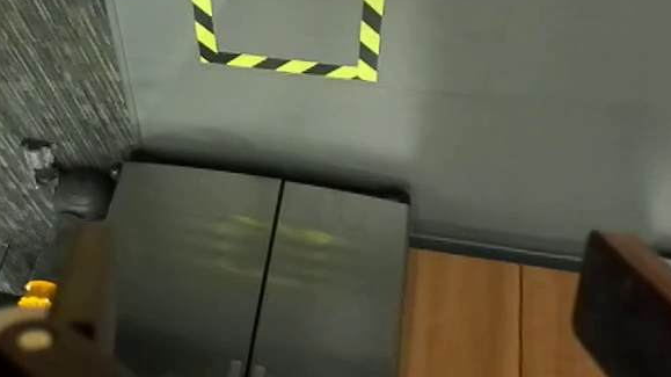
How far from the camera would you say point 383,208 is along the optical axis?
2.784m

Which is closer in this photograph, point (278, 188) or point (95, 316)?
point (95, 316)

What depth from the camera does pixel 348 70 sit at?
7.458 ft

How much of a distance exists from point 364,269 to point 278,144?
1.533 feet

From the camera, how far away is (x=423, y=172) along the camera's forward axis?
2.605 m

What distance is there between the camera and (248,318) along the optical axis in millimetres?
2560

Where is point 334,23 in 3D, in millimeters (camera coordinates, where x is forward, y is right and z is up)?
(2128, -6, 410)

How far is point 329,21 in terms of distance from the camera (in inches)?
83.60

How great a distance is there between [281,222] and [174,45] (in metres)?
0.721

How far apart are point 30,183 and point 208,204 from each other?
2.539 feet

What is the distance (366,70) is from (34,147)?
1.274 m

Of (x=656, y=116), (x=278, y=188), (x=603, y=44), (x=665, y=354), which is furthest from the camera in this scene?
(x=278, y=188)

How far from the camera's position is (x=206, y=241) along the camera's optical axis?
105.80 inches

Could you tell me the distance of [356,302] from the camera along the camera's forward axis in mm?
2612

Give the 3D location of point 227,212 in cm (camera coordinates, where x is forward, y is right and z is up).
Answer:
(274.6, -35.2, -7.9)

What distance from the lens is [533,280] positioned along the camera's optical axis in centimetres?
283.1

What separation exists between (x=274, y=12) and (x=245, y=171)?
761 mm

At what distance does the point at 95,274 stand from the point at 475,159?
2417 millimetres

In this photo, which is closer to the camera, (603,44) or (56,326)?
(56,326)

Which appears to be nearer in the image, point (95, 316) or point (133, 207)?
point (95, 316)

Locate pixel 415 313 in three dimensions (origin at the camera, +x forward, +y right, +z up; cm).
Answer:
(273.1, 23.8, -38.8)

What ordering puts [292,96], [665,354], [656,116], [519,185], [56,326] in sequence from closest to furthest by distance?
[56,326], [665,354], [656,116], [292,96], [519,185]

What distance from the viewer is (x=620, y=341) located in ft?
0.511
